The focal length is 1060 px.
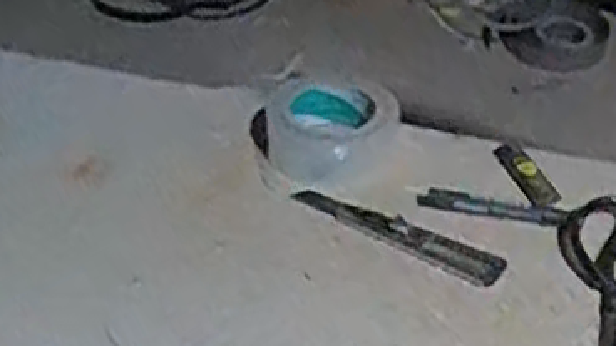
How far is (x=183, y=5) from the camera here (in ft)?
8.58

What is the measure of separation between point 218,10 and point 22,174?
1589mm

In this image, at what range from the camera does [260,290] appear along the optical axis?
0.84 meters

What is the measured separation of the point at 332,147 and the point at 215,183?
107 mm

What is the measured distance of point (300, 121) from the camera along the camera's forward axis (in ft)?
3.07

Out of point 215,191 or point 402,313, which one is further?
point 215,191

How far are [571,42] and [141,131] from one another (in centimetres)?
181.4

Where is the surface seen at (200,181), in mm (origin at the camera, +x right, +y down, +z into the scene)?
(-92, 7, 919)

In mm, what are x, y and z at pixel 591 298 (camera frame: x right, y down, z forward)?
(217, 96, 793)

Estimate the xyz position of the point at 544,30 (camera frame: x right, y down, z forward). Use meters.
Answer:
(0.617, -0.371, 2.747)

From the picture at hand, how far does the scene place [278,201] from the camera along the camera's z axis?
906mm

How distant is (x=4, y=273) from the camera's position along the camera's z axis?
1154 mm

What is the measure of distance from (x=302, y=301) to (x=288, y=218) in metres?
0.10

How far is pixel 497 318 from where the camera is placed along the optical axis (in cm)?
79.2

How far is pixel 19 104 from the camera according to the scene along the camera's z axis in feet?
3.66

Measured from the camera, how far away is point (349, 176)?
920 mm

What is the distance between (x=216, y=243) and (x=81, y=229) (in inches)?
9.62

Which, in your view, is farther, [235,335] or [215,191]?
[215,191]

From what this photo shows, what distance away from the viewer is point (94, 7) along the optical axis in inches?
103.42

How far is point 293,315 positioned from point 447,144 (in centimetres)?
23.0
